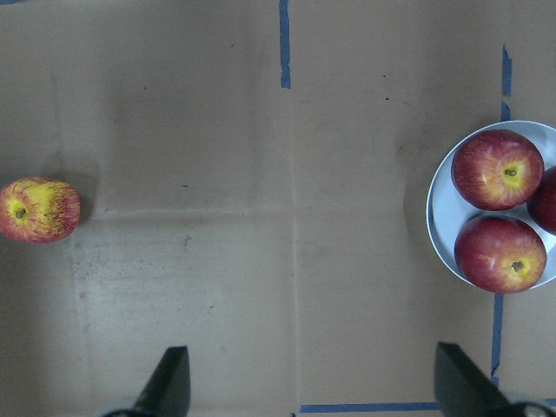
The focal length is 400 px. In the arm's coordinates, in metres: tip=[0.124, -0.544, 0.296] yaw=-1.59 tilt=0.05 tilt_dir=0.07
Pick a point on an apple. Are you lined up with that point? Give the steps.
Apple: pixel (39, 208)
Going straight down, the gripper lands at: (294, 247)
Gap right in the image ~ -0.246 m
Gap up in the image ~ 0.053 m
Image right, in the arm's axes = (cos(yaw), sin(yaw)) = (cos(-1.59), sin(-1.59)) = (-0.019, -1.000)
Image up, in the arm's axes = (-sin(yaw), cos(yaw)) = (1.000, -0.019)
Move = gap right * image right + gap up * image up = -0.246 * (-0.019, -1.000) + 0.053 * (1.000, -0.019) = (0.058, 0.245) m
Goal = tip + move = (0.124, -0.544) + (0.058, 0.245) = (0.182, -0.299) m
Distance to move = sqrt(0.058**2 + 0.245**2) = 0.252 m
Lined up (within 0.02 m)? 0.252 >= 0.02, so no
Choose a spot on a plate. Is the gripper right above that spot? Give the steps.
Plate: pixel (448, 212)
Going straight down, the gripper lands at: (294, 247)
Gap right in the image ~ 0.168 m
Gap up in the image ~ 0.036 m
Image right, in the arm's axes = (cos(yaw), sin(yaw)) = (cos(-1.59), sin(-1.59)) = (-0.019, -1.000)
Image up, in the arm's axes = (-sin(yaw), cos(yaw)) = (1.000, -0.019)
Move = gap right * image right + gap up * image up = 0.168 * (-0.019, -1.000) + 0.036 * (1.000, -0.019) = (0.033, -0.169) m
Goal = tip + move = (0.124, -0.544) + (0.033, -0.169) = (0.157, -0.713) m
Distance to move = sqrt(0.033**2 + (-0.169)**2) = 0.172 m
Lined up (within 0.02 m)? 0.172 >= 0.02, so no
